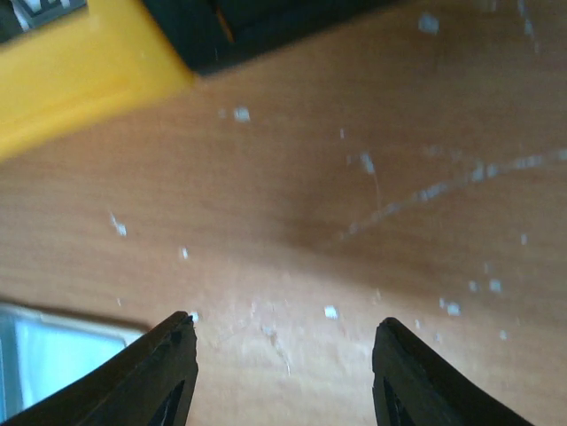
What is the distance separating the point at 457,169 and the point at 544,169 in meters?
0.024

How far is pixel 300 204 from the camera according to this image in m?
0.126

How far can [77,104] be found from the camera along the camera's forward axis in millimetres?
104

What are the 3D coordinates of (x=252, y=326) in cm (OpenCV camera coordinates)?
(-1.2, 4.6, 13.8)

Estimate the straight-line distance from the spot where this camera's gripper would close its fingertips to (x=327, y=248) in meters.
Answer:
0.039

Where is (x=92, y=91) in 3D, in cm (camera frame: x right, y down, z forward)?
(-5.6, -3.5, 10.1)

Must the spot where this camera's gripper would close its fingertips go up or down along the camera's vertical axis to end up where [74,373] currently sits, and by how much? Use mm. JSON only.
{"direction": "down", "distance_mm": 43}

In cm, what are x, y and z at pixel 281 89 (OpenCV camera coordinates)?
(-0.1, -4.3, 12.3)

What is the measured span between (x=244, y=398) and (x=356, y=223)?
0.088m

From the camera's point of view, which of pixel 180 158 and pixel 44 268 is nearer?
pixel 180 158

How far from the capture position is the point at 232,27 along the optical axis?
0.086 meters

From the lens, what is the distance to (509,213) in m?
0.109

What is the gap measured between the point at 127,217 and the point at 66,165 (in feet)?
0.126

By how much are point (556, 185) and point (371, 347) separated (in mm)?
80

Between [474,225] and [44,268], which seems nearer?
[474,225]

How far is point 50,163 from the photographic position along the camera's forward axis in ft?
0.509

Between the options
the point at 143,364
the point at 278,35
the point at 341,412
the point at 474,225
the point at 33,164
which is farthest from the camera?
the point at 33,164

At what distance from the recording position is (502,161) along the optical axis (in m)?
0.107

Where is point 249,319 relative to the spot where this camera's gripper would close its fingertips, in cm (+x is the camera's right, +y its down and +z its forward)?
(-1.5, 1.0, 4.2)

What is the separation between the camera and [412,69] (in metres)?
0.111

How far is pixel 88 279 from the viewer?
0.158 metres

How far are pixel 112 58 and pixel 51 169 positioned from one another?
89 mm

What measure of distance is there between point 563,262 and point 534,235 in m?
0.011

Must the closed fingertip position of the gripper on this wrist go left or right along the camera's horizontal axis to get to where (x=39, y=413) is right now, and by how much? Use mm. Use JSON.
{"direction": "left", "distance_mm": 37}

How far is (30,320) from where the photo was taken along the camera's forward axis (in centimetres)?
16.8

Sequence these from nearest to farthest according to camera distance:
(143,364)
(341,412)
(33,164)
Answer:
1. (143,364)
2. (341,412)
3. (33,164)

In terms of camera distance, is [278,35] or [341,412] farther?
[341,412]
